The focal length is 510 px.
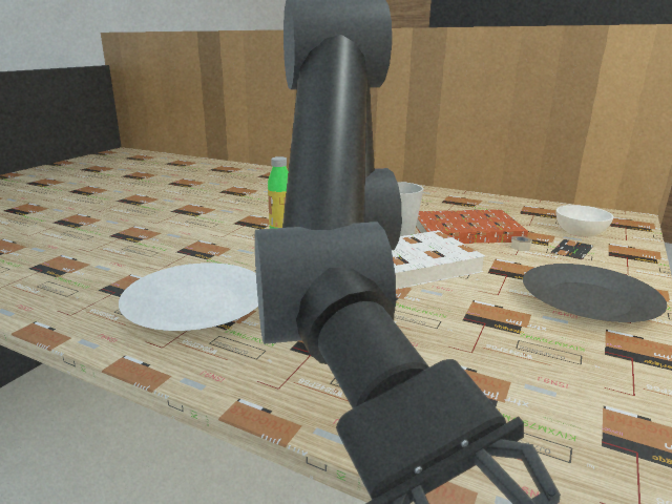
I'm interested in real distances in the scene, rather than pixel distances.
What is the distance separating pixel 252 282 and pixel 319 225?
0.354 m

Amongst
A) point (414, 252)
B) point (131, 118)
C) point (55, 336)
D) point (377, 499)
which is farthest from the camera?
point (131, 118)

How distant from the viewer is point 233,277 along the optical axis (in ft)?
2.690

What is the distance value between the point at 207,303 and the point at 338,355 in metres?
0.413

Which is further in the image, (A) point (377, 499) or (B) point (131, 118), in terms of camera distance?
(B) point (131, 118)

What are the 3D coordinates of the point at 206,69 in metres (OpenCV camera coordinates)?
(-0.401, -0.562, 1.565)

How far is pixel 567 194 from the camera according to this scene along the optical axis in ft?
4.073

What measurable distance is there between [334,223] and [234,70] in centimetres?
120.8

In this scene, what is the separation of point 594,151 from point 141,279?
3.305ft

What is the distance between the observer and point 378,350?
37.4 cm

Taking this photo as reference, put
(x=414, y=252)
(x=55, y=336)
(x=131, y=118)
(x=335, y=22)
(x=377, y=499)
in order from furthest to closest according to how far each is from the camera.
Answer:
(x=131, y=118) > (x=414, y=252) > (x=55, y=336) > (x=335, y=22) > (x=377, y=499)

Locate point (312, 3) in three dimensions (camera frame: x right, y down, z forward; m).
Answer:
(-0.028, -0.287, 0.592)

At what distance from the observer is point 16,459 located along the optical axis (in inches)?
51.74

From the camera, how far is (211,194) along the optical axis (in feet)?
4.242

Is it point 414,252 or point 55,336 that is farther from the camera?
point 414,252

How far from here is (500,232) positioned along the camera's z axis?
39.44 inches

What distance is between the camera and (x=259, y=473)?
1.299 m

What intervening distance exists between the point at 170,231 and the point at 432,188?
684mm

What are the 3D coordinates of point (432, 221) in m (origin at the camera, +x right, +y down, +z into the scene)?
(0.194, -0.063, 1.053)

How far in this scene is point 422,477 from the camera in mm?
324

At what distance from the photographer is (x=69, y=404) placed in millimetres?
1517

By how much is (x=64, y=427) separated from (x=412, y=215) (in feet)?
3.842
